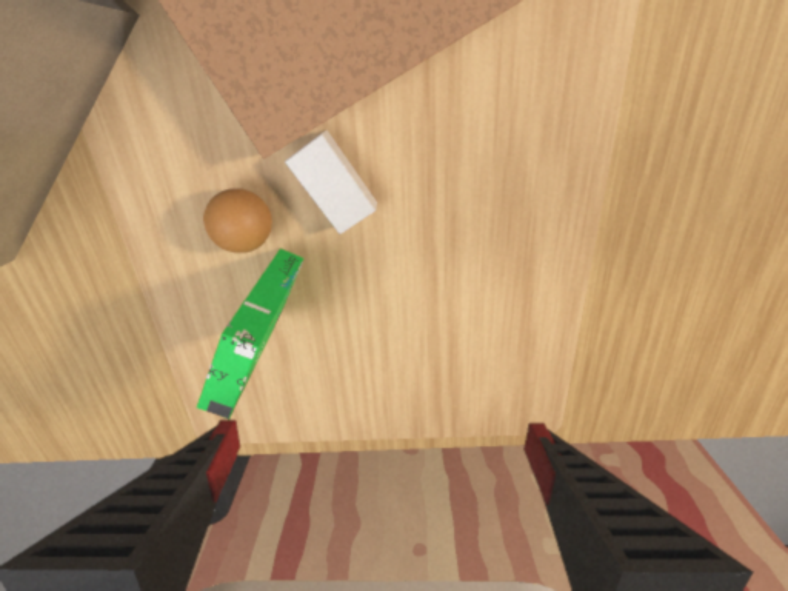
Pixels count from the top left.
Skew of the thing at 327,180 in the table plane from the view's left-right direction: 56 deg
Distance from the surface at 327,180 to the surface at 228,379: 13.3 centimeters
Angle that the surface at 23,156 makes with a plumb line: 0 deg
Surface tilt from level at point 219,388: 0 deg
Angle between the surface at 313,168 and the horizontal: 0 deg
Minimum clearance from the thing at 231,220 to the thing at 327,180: 2.9 centimeters
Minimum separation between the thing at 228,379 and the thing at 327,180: 4.0 centimeters
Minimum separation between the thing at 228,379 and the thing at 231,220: 1.2 centimeters
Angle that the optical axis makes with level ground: 62 deg
